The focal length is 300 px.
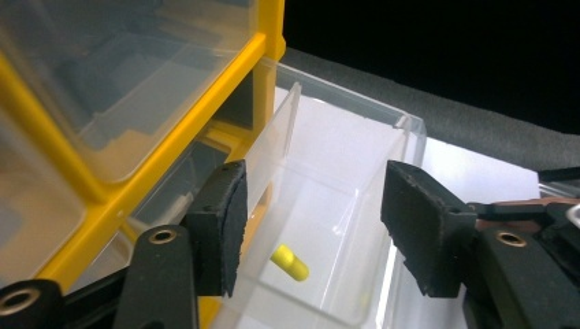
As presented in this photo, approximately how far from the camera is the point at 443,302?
0.30m

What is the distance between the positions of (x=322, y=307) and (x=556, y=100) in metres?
1.49

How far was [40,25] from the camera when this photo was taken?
0.200 feet

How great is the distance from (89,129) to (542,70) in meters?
1.55

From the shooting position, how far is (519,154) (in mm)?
1314

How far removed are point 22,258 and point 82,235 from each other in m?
0.01

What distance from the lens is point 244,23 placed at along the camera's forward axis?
0.485 feet

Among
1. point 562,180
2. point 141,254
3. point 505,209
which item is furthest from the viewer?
point 562,180

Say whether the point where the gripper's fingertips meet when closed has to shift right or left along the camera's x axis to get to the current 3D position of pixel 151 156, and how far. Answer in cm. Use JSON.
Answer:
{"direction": "left", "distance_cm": 6.1}

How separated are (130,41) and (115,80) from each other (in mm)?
12

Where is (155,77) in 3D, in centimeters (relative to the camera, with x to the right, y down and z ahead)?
(-4.6, -3.0, 10.1)

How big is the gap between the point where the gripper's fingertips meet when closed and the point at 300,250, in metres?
0.22

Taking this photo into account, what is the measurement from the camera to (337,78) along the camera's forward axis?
1468 mm

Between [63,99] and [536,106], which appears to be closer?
[63,99]

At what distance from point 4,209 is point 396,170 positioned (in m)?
0.10

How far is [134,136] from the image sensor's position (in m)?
0.10

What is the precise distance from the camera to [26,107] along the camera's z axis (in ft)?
0.20

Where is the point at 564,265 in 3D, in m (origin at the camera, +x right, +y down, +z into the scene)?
(0.197, 0.072, 0.213)

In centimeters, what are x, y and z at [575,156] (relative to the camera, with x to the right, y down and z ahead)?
(129.3, -3.5, 133.8)

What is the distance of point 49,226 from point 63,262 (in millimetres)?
12

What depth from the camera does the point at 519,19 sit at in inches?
42.09

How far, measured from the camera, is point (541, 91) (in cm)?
122.2

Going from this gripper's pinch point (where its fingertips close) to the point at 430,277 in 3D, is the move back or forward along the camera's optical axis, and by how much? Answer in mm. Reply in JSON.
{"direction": "back", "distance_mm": 39}

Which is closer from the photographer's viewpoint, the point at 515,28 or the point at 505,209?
the point at 505,209

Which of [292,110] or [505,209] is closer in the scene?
[292,110]

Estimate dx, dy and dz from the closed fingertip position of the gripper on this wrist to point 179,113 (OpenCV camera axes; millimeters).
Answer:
(-54, -28, 6)

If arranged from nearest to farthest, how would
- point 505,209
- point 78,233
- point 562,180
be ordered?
point 78,233 < point 505,209 < point 562,180
